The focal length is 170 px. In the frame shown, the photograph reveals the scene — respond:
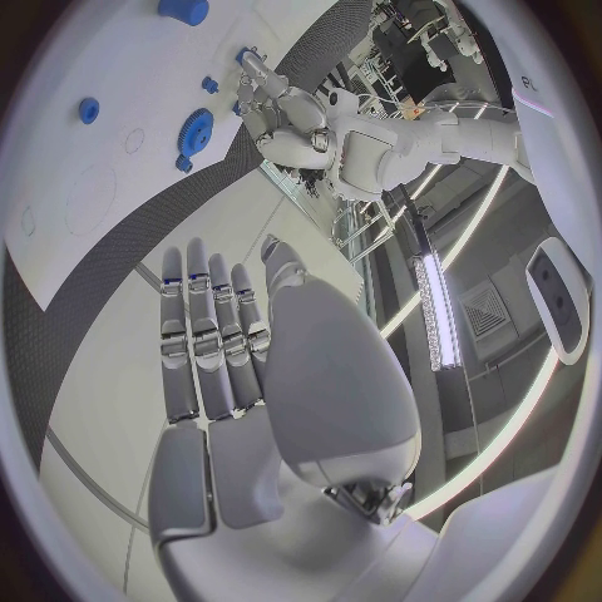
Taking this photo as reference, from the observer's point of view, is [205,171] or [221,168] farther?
[221,168]

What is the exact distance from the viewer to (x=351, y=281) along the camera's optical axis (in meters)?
1.603

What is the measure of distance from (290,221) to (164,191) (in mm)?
1216

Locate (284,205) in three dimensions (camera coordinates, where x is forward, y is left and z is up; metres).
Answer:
(1.311, 0.090, 0.637)

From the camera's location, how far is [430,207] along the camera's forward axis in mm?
3067

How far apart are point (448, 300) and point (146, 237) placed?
907 millimetres

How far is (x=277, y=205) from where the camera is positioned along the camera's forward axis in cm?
130.8

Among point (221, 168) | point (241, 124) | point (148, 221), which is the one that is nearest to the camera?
point (148, 221)

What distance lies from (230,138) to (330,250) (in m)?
1.279

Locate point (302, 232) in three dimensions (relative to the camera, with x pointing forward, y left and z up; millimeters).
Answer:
(1397, -66, 470)

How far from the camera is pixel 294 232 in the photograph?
1381 millimetres

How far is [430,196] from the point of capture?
10.020 feet

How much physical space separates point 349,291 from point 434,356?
45.13 inches

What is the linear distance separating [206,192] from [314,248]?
1140 millimetres

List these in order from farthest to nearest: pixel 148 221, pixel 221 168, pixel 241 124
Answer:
1. pixel 221 168
2. pixel 241 124
3. pixel 148 221

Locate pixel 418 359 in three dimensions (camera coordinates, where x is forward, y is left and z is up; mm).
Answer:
(2413, -2115, -791)

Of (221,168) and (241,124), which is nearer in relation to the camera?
(241,124)

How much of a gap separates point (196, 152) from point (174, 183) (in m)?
0.077

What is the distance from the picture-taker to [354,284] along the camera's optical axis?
161.5 cm

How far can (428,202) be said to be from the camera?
312.7 cm

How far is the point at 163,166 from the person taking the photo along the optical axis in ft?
0.553

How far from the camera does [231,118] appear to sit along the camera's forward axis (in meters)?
0.233
